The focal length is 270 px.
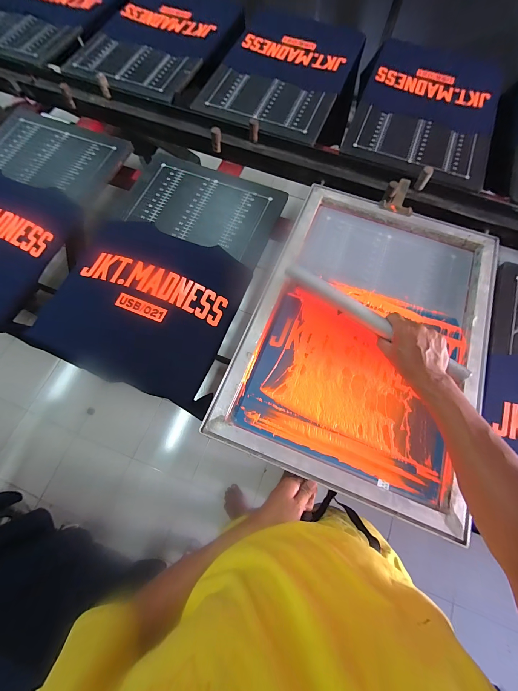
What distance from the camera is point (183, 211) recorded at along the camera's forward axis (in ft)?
2.261

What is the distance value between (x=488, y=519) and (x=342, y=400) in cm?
25.1

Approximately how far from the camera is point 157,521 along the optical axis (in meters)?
1.148

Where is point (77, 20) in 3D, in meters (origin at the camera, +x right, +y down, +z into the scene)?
(-0.630, -1.128, 0.931)

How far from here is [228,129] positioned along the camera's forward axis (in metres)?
0.772

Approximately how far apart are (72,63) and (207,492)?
1.621m

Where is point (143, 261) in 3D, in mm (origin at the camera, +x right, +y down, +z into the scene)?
(-280, -202, 648)

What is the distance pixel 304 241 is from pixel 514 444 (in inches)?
23.69

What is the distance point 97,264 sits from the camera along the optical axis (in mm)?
635

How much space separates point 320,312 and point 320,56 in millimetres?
908

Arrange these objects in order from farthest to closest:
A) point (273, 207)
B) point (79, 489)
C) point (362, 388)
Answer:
point (79, 489) → point (273, 207) → point (362, 388)

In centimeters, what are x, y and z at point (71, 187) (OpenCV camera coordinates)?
(-49.1, -41.4, 70.3)

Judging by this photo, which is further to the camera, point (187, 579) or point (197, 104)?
point (197, 104)

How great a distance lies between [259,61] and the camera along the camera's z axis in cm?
86.4

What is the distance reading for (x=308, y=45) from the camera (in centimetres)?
88.2

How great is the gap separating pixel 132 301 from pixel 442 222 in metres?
0.760

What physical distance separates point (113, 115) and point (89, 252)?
506 millimetres

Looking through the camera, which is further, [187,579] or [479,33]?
[479,33]

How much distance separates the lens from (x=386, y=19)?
4.332 ft

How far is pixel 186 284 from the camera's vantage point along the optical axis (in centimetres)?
62.4

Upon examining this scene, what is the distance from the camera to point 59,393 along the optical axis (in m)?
1.338

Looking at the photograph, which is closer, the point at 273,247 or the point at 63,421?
the point at 273,247

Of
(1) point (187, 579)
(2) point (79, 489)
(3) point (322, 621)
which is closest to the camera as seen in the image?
(3) point (322, 621)
